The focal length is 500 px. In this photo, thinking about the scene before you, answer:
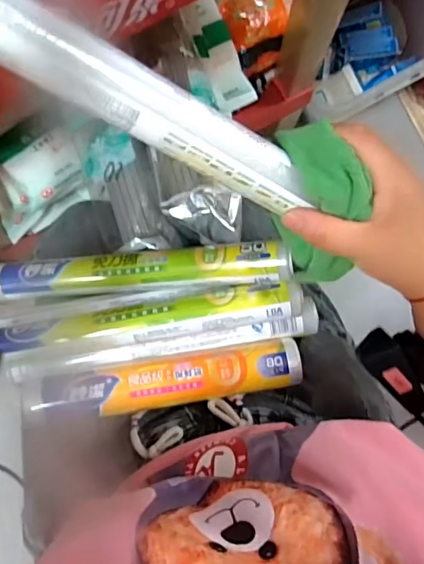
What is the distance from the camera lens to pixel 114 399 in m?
0.444

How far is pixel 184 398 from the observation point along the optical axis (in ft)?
1.487

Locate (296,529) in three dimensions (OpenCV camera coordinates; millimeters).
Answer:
(42, 123, 245)

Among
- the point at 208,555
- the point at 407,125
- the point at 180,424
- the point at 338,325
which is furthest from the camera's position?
the point at 407,125

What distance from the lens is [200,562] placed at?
22.6 centimetres

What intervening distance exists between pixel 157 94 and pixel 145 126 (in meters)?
0.019

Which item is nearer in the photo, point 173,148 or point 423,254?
point 173,148

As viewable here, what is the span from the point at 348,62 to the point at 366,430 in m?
0.910

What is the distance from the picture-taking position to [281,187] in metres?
0.316

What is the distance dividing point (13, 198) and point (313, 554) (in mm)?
570

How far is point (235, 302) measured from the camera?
17.46 inches

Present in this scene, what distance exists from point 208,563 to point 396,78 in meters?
0.992

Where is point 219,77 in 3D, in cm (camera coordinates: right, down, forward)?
(0.9, -26.8, 65.5)

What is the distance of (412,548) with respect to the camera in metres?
0.213

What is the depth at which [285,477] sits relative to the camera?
29.4 centimetres

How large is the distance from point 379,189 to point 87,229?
329 mm

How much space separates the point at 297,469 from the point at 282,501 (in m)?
0.034

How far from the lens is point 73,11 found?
0.381m

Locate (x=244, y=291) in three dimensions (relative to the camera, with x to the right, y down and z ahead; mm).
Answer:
(30, 8, 452)

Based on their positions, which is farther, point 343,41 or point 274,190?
point 343,41

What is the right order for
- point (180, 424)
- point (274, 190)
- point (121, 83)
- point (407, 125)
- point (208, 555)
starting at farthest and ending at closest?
point (407, 125) → point (180, 424) → point (274, 190) → point (121, 83) → point (208, 555)

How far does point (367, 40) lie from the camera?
39.29 inches

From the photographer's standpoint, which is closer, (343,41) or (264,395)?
(264,395)
